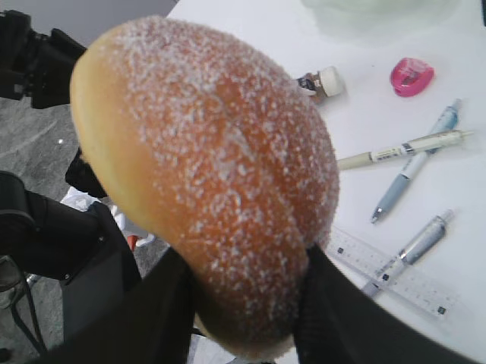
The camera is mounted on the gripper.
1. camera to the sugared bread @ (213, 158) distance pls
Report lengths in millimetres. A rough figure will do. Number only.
84
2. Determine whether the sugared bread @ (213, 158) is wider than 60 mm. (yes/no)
Yes
